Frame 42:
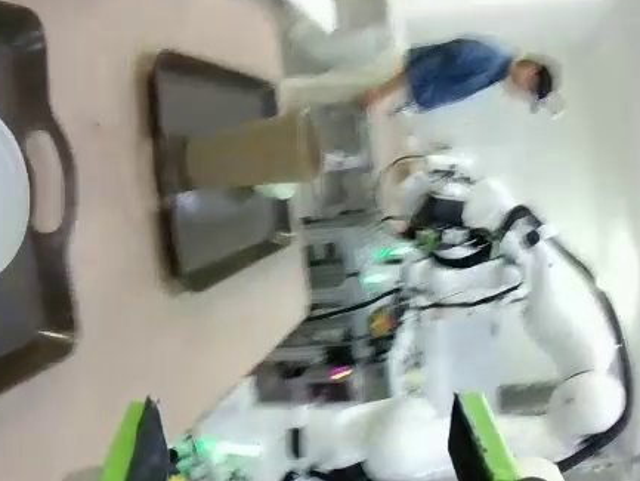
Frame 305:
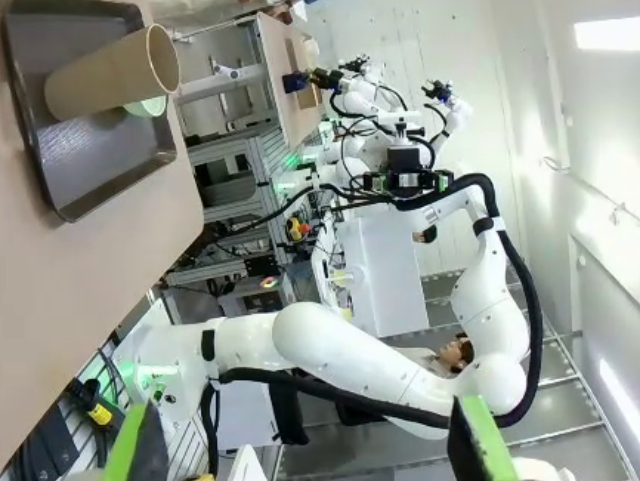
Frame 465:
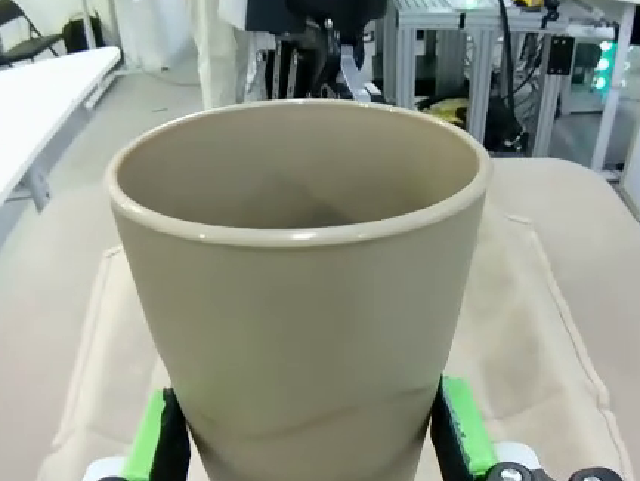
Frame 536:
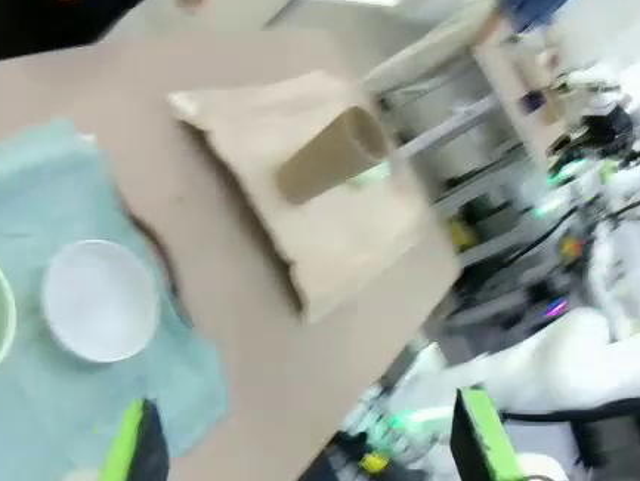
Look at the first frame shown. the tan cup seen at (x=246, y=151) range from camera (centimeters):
60.7
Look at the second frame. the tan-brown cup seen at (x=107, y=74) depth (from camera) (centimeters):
56.3
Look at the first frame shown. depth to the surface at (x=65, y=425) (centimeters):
41.4
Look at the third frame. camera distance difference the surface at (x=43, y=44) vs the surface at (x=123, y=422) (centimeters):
263.3
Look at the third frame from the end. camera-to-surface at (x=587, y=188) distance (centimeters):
347.3
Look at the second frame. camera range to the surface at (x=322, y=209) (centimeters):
270.1
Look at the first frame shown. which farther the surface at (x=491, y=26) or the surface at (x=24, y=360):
surface at (x=491, y=26)
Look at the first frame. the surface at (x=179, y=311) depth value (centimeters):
61.9
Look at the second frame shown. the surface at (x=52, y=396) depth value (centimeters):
52.5
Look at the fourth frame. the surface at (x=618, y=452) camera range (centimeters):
329.8
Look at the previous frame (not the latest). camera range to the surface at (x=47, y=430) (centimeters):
31.6
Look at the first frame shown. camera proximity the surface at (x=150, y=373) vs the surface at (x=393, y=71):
surface at (x=150, y=373)
